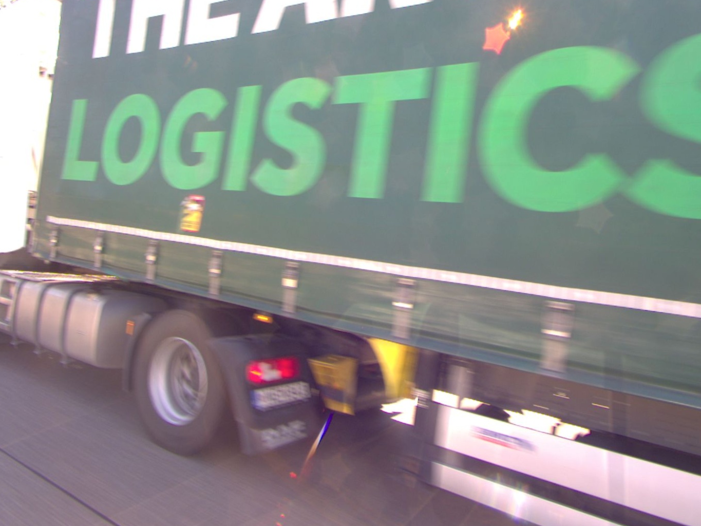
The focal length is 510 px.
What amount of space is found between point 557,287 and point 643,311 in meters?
0.34

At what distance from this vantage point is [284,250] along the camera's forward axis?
10.2ft

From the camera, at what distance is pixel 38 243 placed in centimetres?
488

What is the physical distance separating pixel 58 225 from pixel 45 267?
19.5 inches

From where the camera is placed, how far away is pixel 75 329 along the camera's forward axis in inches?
176

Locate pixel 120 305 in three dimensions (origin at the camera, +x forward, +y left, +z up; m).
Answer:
(4.24, 1.84, -0.33)

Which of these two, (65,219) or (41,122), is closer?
(65,219)

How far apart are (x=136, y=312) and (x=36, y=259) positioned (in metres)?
1.61

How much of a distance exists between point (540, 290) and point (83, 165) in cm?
406

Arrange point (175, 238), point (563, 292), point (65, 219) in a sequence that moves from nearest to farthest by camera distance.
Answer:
point (563, 292), point (175, 238), point (65, 219)

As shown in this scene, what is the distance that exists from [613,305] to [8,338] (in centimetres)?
538

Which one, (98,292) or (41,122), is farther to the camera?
(41,122)

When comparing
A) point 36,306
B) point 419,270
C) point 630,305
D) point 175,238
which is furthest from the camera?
point 36,306

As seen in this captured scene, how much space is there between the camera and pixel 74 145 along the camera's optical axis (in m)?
4.64

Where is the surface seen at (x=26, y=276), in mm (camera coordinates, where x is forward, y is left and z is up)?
(5181, 3124, -125)

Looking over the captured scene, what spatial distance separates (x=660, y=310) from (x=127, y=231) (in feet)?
11.9

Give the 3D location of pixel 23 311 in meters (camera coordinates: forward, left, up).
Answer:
(5.06, 3.08, -0.44)

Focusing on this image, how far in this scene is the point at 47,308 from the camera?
4.83 metres

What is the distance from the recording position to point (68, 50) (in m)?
4.81

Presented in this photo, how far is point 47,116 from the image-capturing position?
4.93 meters

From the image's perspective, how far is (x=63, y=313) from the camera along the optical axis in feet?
15.6

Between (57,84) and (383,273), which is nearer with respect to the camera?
(383,273)

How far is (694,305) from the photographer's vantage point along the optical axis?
1.84 meters
